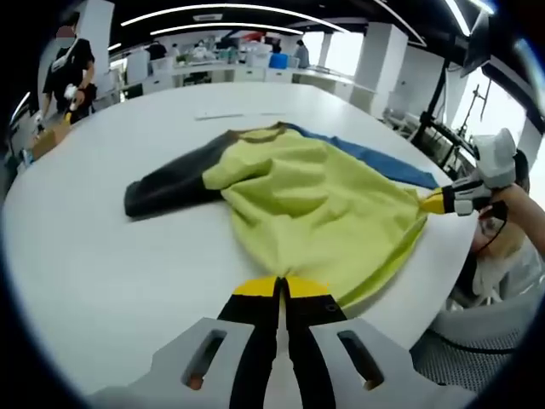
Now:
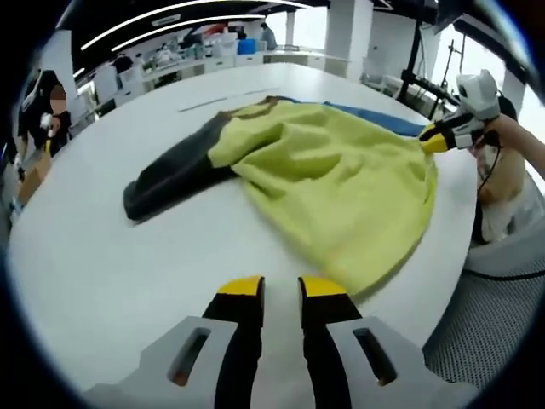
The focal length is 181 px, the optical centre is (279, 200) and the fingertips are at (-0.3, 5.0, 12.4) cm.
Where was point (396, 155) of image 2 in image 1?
[387, 206]
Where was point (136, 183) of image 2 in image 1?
[139, 184]
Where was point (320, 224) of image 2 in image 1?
[286, 263]
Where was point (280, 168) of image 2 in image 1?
[264, 201]
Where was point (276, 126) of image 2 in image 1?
[266, 161]
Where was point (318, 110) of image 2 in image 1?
[320, 147]
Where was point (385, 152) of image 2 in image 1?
[377, 200]
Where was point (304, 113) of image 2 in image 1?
[304, 148]
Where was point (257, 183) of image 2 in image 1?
[240, 211]
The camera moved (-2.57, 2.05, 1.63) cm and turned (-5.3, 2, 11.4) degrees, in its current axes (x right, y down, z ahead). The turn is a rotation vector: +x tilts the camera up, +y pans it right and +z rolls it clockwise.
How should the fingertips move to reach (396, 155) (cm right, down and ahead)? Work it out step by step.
Same point in image 1: (387, 206)
Lens distortion: too large to triangulate
Estimated depth ≈ 23.0 cm
Right of the camera ≈ 17.9 cm
Down from the camera ≈ -6.8 cm
Offset = (right, down, depth) − fingertips = (17.9, -6.8, 23.0) − (-0.3, 5.0, 12.4) = (18.2, -11.8, 10.6) cm
Would closing now pinch that exact spot? no
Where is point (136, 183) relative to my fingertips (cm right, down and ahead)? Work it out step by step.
Same point in image 1: (139, 184)
Lens distortion: too large to triangulate
Estimated depth ≈ 16.6 cm
Right of the camera ≈ -17.1 cm
Down from the camera ≈ -2.0 cm
Offset = (right, down, depth) − fingertips = (-17.1, -2.0, 16.6) − (-0.3, 5.0, 12.4) = (-16.8, -7.0, 4.2) cm
Would closing now pinch that exact spot? no
